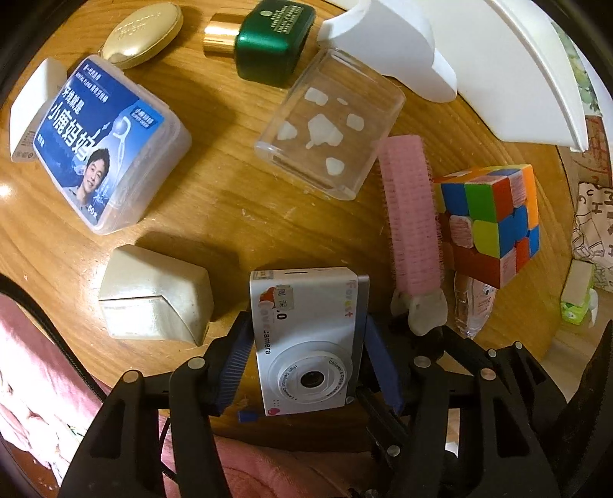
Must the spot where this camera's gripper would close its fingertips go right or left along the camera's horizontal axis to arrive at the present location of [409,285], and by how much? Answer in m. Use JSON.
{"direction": "right", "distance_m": 0.053}

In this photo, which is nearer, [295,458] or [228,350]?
[228,350]

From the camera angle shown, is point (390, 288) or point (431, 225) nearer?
point (431, 225)

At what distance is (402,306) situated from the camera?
12.1cm

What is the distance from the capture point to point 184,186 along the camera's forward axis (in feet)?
0.334

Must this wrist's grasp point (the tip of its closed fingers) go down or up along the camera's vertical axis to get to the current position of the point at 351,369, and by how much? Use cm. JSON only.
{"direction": "down", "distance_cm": 2.7}

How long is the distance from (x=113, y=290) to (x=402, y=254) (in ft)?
0.468

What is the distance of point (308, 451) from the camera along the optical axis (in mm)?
173

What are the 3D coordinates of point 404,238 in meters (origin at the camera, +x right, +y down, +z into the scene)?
(0.047, -0.009, 0.106)

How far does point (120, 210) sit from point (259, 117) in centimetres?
7.9

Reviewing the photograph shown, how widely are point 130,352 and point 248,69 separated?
178 millimetres

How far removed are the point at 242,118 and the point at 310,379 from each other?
0.138m

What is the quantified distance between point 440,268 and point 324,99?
104mm

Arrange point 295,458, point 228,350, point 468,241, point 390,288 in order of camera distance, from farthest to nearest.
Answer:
point 295,458
point 390,288
point 468,241
point 228,350

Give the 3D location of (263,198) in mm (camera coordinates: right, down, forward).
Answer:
(-21, -28, 111)

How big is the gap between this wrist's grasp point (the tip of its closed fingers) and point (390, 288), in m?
0.055

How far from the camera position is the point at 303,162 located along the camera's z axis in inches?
3.67

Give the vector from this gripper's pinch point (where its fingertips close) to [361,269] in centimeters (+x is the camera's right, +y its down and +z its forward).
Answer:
(3.1, -2.7, 0.0)

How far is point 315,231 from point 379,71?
0.101 metres

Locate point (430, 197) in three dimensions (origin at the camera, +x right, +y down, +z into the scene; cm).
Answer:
(6.2, -2.9, 10.3)

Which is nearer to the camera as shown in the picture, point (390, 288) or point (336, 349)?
point (336, 349)

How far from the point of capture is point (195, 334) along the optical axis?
0.099 metres

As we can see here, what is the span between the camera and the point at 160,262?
9.7 cm

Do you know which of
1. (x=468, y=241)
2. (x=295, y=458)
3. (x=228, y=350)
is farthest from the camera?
(x=295, y=458)

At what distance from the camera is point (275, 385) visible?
0.363 ft

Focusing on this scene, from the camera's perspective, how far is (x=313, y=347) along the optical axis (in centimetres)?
10.6

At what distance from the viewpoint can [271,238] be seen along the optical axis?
117mm
